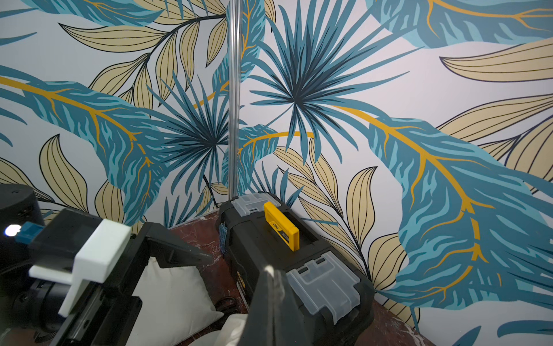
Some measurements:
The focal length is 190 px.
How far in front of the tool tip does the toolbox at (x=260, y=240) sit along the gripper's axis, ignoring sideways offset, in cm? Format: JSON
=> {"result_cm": 27.0}
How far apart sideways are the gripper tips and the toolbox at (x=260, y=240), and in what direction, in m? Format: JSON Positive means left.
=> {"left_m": 0.030}
